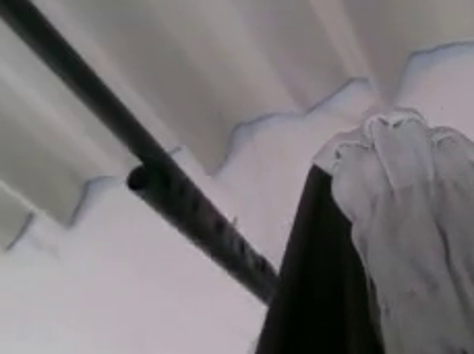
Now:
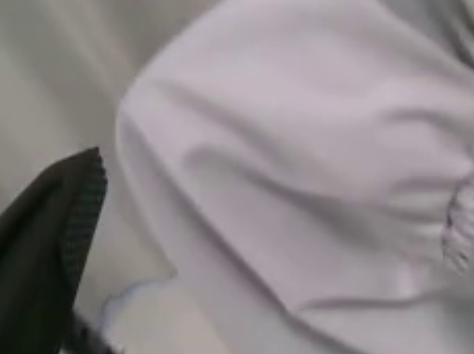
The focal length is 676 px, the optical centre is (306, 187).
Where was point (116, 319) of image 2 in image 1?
[242, 147]
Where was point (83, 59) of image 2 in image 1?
out of view
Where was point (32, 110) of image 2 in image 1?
out of view
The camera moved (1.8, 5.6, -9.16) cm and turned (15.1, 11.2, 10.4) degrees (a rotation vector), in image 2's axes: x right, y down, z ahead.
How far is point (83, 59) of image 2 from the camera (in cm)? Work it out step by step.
In image 1: out of view, so can't triangulate
Depth by eye: about 118.3 cm
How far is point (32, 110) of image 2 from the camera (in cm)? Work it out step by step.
In image 1: out of view, so can't triangulate
Depth by eye: about 119.7 cm
